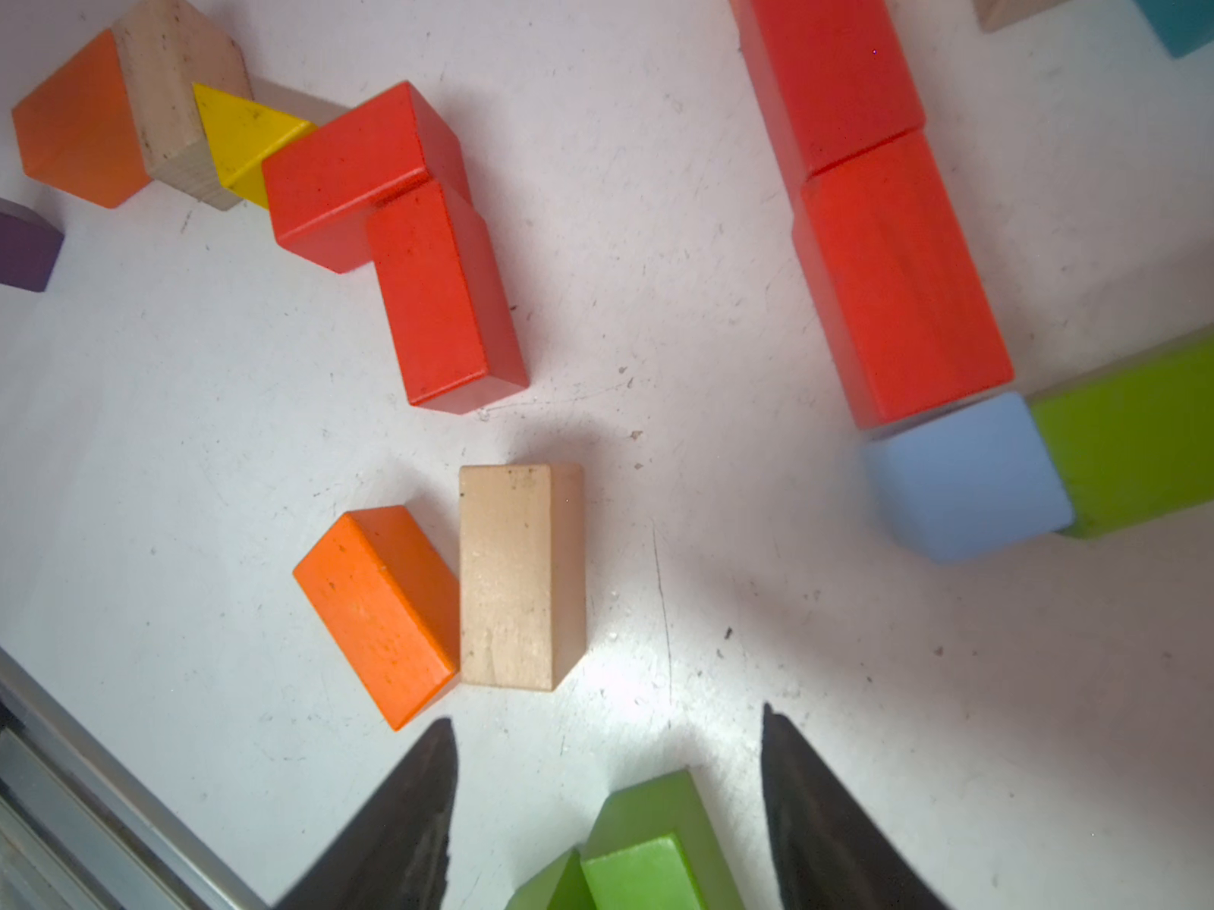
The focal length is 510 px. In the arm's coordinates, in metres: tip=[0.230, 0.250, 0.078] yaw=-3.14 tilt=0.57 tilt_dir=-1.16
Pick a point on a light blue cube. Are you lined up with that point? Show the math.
Light blue cube: at (964, 475)
Spot straight below the gripper: (674, 638)
Gap right in the picture ≈ 0.071 m
Gap up in the picture ≈ 0.048 m
Picture right, in the arm's axes = (cos(yaw), sin(yaw)) = (cos(-3.14), sin(-3.14)) = (-1.000, -0.002)
Picture up, in the arm's axes = (-sin(yaw), cos(yaw)) = (0.002, -1.000)
Move = gap right × picture right + gap up × picture up = 0.071 × (-1.000, -0.002) + 0.048 × (0.002, -1.000) = (-0.071, -0.048) m
Target = tip + move = (0.230, 0.250) + (-0.071, -0.048) = (0.159, 0.202) m
Distance to move = √((-0.071)² + (-0.048)²) = 0.086 m
Lined up (within 0.02 m)? 0.086 ≥ 0.02, so no
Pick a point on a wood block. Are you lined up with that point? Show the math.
Wood block: at (524, 570)
Spot straight below the gripper: (674, 638)
Gap right in the picture ≈ -0.038 m
Gap up in the picture ≈ 0.022 m
Picture right, in the arm's axes = (cos(yaw), sin(yaw)) = (cos(-3.14), sin(-3.14)) = (-1.000, -0.002)
Picture up, in the arm's axes = (-sin(yaw), cos(yaw)) = (0.002, -1.000)
Move = gap right × picture right + gap up × picture up = -0.038 × (-1.000, -0.002) + 0.022 × (0.002, -1.000) = (0.038, -0.022) m
Target = tip + move = (0.230, 0.250) + (0.038, -0.022) = (0.268, 0.228) m
Distance to move = √(0.038² + (-0.022)²) = 0.044 m
Lined up (within 0.02 m)? 0.044 ≥ 0.02, so no
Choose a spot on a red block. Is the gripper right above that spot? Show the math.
Red block: at (913, 336)
Spot straight below the gripper: (674, 638)
Gap right in the picture ≈ 0.061 m
Gap up in the picture ≈ 0.078 m
Picture right, in the arm's axes = (cos(yaw), sin(yaw)) = (cos(-3.14), sin(-3.14)) = (-1.000, -0.002)
Picture up, in the arm's axes = (-sin(yaw), cos(yaw)) = (0.002, -1.000)
Move = gap right × picture right + gap up × picture up = 0.061 × (-1.000, -0.002) + 0.078 × (0.002, -1.000) = (-0.061, -0.078) m
Target = tip + move = (0.230, 0.250) + (-0.061, -0.078) = (0.169, 0.172) m
Distance to move = √((-0.061)² + (-0.078)²) = 0.099 m
Lined up (within 0.02 m)? 0.099 ≥ 0.02, so no
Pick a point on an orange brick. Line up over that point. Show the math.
Orange brick: at (73, 118)
Spot straight below the gripper: (674, 638)
Gap right in the picture ≈ -0.226 m
Gap up in the picture ≈ 0.174 m
Picture right, in the arm's axes = (cos(yaw), sin(yaw)) = (cos(-3.14), sin(-3.14)) = (-1.000, -0.002)
Picture up, in the arm's axes = (-sin(yaw), cos(yaw)) = (0.002, -1.000)
Move = gap right × picture right + gap up × picture up = -0.226 × (-1.000, -0.002) + 0.174 × (0.002, -1.000) = (0.226, -0.174) m
Target = tip + move = (0.230, 0.250) + (0.226, -0.174) = (0.456, 0.076) m
Distance to move = √(0.226² + (-0.174)²) = 0.285 m
Lined up before moving (within 0.02 m)? 0.285 ≥ 0.02, so no
